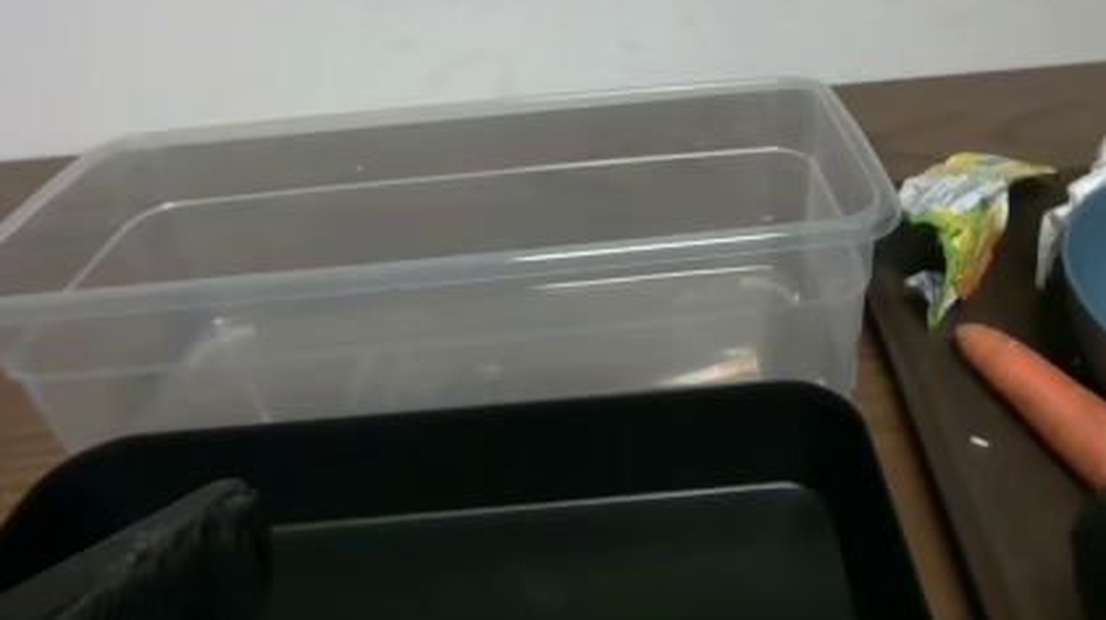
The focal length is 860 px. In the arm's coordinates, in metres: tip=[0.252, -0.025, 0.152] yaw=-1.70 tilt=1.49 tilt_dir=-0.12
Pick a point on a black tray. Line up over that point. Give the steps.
Black tray: pixel (610, 545)
Where the gripper would land: below the picture
Offset right in the picture: about -0.030 m
Offset up in the picture: about 0.126 m
Picture right, in the arm's axes = (cos(yaw), sin(yaw)) = (cos(-1.70), sin(-1.70)) = (-0.129, -0.992)
Picture up, in the arm's axes = (-sin(yaw), cos(yaw)) = (0.992, -0.129)
Move = offset right * picture right + offset up * picture up = -0.030 * (-0.129, -0.992) + 0.126 * (0.992, -0.129) = (0.129, 0.014) m
Goal = tip + move = (0.252, -0.025) + (0.129, 0.014) = (0.381, -0.011) m
Distance to move = sqrt(0.129^2 + 0.014^2) = 0.130 m
Already lined up (within 0.02 m)? 0.130 >= 0.02, so no
